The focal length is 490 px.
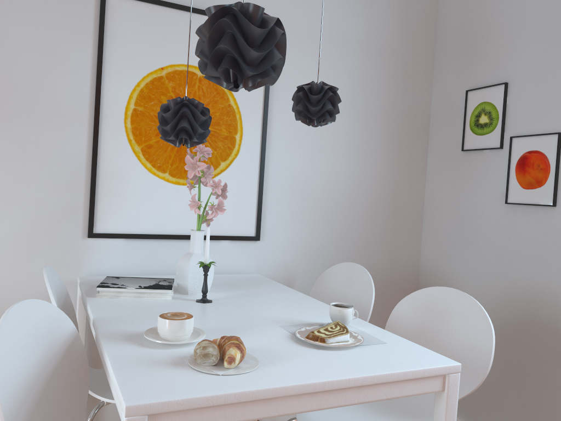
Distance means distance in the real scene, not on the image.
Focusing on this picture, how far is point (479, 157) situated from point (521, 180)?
287 millimetres

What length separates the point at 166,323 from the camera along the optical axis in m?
1.23

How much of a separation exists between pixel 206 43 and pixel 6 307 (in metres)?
1.33

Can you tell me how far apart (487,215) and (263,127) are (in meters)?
1.20

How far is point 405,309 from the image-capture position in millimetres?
1864

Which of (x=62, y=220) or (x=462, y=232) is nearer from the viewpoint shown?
(x=62, y=220)

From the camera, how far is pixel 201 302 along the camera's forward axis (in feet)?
5.60

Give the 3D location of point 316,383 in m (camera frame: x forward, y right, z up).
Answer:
(1.05, 0.11, -0.39)

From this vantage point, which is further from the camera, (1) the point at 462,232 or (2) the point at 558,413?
(1) the point at 462,232

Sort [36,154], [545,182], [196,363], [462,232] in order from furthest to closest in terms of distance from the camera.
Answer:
[462,232] > [545,182] > [36,154] > [196,363]

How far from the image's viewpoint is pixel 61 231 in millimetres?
2024

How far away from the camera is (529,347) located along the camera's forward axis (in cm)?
220

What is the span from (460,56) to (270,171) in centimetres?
124

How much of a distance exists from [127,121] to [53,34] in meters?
0.44

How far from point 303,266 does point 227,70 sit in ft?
4.16

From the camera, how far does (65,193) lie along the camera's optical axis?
2025mm

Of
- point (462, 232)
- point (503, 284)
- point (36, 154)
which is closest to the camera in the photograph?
point (36, 154)

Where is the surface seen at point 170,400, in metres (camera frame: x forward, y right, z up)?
(0.92, -0.18, -0.37)

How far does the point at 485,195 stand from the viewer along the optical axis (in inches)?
96.5

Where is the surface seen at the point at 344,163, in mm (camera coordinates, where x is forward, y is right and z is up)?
(2595, 422, 224)

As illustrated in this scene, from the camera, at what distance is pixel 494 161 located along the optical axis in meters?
2.41

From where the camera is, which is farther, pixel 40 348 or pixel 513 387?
pixel 513 387

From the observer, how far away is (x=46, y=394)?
1194mm
